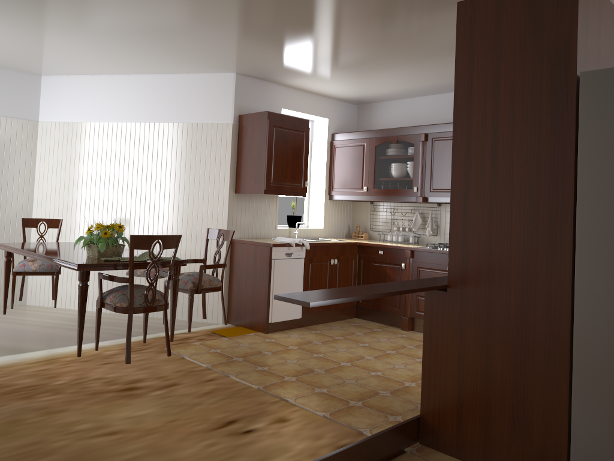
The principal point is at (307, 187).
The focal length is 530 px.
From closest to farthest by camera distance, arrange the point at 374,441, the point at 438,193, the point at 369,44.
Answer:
1. the point at 374,441
2. the point at 369,44
3. the point at 438,193

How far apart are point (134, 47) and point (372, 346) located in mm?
3245

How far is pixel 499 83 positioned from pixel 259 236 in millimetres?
3446

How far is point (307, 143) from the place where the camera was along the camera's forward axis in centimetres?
529

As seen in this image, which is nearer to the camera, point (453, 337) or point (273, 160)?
point (453, 337)

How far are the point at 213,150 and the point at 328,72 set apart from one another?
4.42 ft

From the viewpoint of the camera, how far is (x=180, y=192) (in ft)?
17.3

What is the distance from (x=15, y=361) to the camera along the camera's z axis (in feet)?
12.1

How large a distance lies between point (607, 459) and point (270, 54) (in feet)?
11.9

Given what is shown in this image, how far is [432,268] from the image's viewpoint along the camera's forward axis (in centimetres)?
501

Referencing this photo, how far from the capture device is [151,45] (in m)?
4.45

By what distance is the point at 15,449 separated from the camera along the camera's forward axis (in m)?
2.39

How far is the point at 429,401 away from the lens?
2597 millimetres

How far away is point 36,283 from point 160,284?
4.69ft

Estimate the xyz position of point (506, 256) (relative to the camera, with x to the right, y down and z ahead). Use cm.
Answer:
(89, 30, 237)

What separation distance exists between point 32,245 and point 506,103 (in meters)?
3.56

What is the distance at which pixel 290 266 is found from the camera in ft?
16.2

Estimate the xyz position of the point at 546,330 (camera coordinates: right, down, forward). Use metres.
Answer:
(1.01, 0.60, 2.23)

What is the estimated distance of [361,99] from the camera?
6.19 m

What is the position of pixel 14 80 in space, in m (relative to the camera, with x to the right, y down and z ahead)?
(-3.05, -1.12, 5.53)

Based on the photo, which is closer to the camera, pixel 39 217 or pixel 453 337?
pixel 453 337

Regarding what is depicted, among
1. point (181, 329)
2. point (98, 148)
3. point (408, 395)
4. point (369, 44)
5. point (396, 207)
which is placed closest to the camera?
point (408, 395)

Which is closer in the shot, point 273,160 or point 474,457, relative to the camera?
point 474,457
